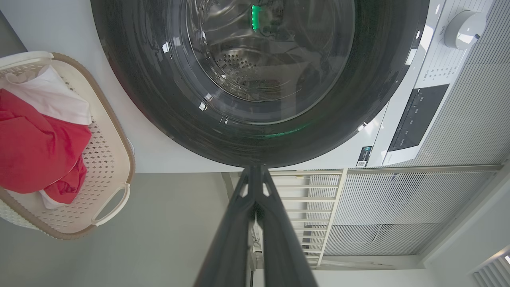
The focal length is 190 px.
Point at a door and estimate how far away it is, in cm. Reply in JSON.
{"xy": [159, 99], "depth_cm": 34.8}
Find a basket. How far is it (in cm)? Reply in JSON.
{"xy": [116, 131], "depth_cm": 42.6}
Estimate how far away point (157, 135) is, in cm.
44.8
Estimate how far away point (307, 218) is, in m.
1.886
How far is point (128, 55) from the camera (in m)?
0.304
